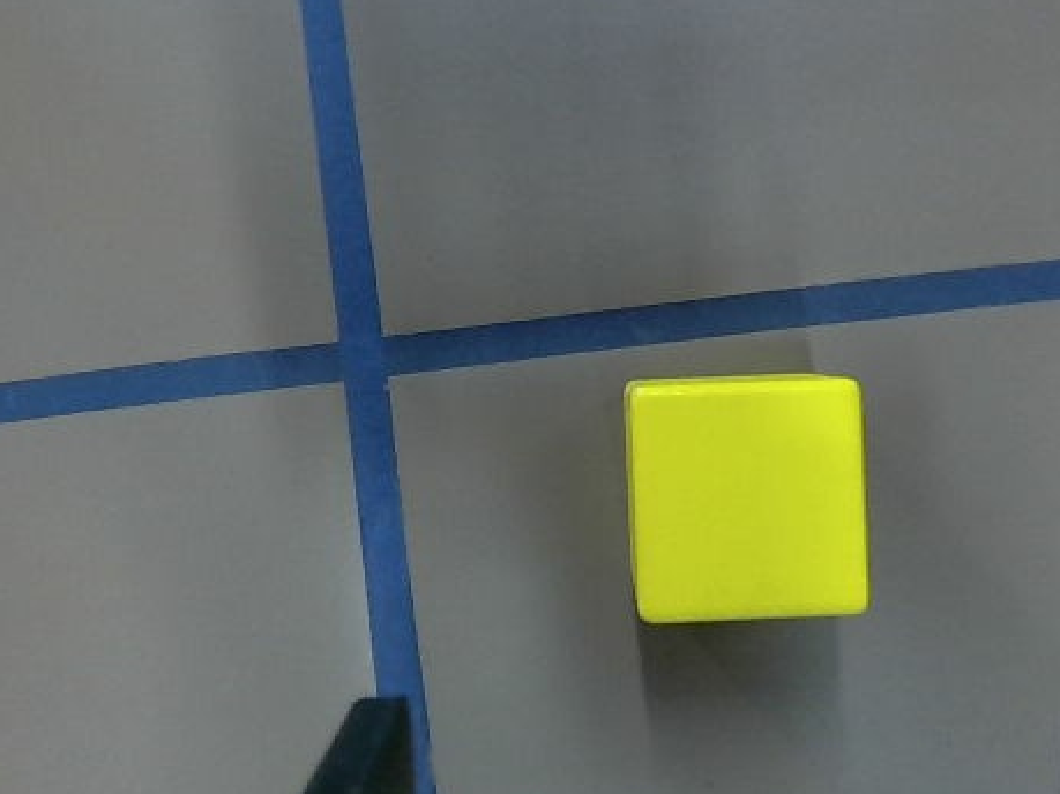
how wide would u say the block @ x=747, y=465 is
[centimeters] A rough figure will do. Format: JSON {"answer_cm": 5}
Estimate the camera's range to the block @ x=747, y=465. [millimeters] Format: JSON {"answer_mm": 229}
